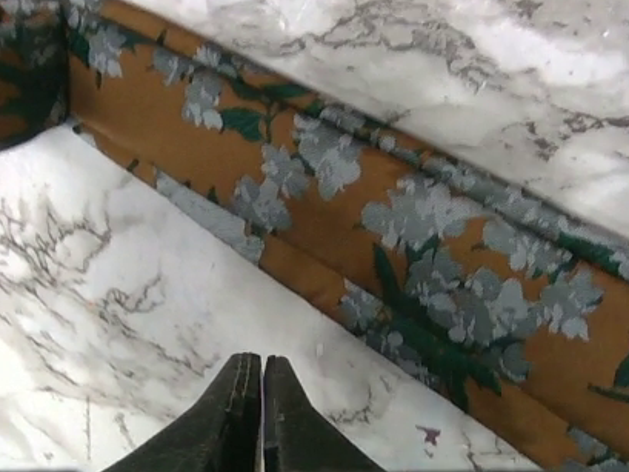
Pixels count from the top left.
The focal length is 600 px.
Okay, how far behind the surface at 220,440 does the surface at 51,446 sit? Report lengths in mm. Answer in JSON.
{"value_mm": 157}

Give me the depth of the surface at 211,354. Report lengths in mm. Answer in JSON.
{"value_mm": 191}

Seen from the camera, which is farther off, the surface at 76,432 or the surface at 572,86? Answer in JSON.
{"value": "surface at 76,432"}

